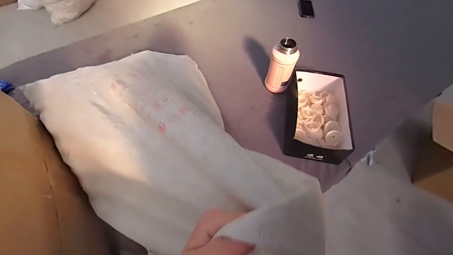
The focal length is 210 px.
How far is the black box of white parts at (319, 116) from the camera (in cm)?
69.4
